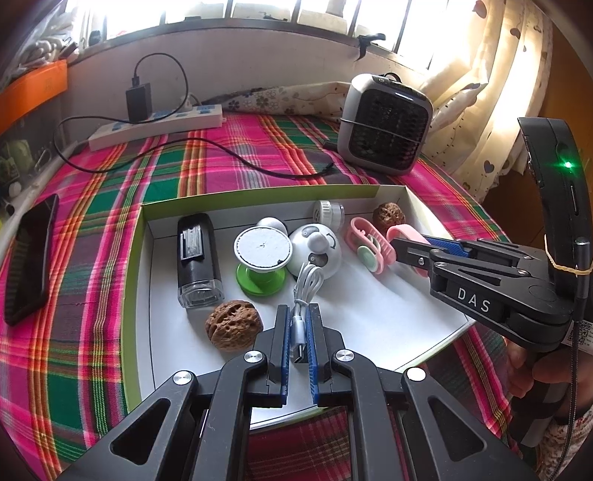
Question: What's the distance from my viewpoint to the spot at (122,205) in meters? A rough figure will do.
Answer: 0.18 metres

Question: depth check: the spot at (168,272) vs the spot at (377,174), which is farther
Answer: the spot at (377,174)

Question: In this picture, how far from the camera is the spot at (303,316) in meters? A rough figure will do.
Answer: 0.12 metres

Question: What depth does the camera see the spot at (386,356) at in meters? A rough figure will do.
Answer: 0.13 metres

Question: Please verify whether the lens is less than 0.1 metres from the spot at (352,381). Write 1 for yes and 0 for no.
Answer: 1

